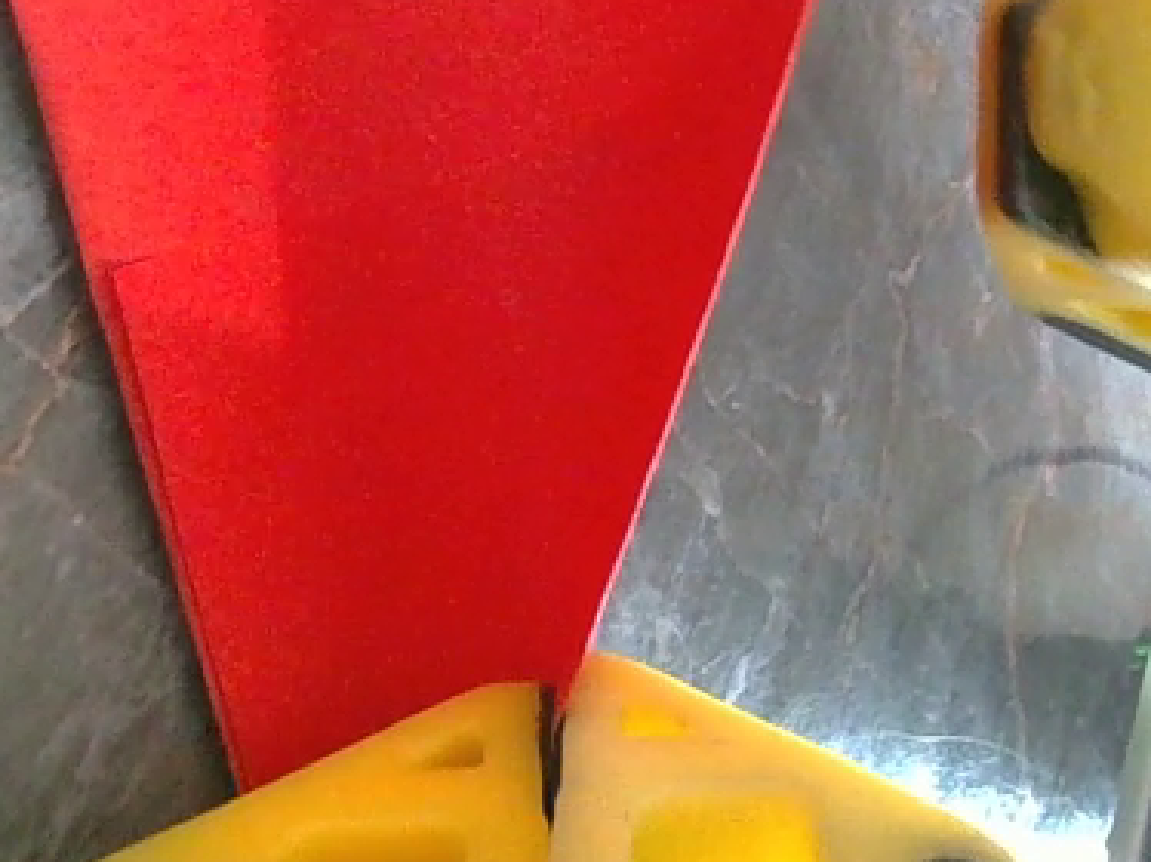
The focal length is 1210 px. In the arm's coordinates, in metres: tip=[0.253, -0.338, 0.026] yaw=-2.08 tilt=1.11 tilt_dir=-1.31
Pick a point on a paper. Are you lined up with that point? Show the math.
Paper: at (420, 96)
Spot straight below the gripper: (428, 717)
Offset right in the picture ≈ -0.014 m
Offset up in the picture ≈ 0.050 m
Picture right, in the arm's axes = (cos(yaw), sin(yaw)) = (cos(-2.08), sin(-2.08)) = (-0.487, -0.873)
Picture up, in the arm's axes = (-sin(yaw), cos(yaw)) = (0.873, -0.487)
Move = offset right × picture right + offset up × picture up = -0.014 × (-0.487, -0.873) + 0.050 × (0.873, -0.487) = (0.050, -0.012) m
Goal = tip + move = (0.253, -0.338) + (0.050, -0.012) = (0.303, -0.350) m
Length of the move = √(0.050² + (-0.012)²) = 0.051 m
Lined up (within 0.02 m)? 0.051 ≥ 0.02, so no
